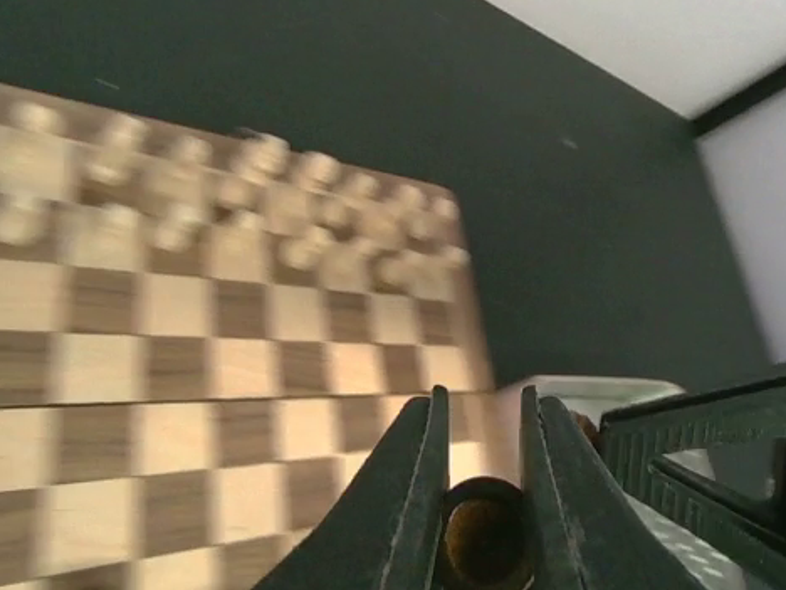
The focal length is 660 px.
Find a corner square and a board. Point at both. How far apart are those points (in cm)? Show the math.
Corner square: pixel (12, 296), depth ≈ 25.6 cm
Board: pixel (162, 414), depth ≈ 27.4 cm
Gap across the image ≈ 7.2 cm
Depth gap = 27.4 - 25.6 = 1.8 cm
Distance = √(gap across the image² + depth gap²) = √(7.2² + 1.8²) = 7.4 cm
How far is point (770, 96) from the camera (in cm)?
90.2
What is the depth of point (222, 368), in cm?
30.0
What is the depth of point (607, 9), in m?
0.752
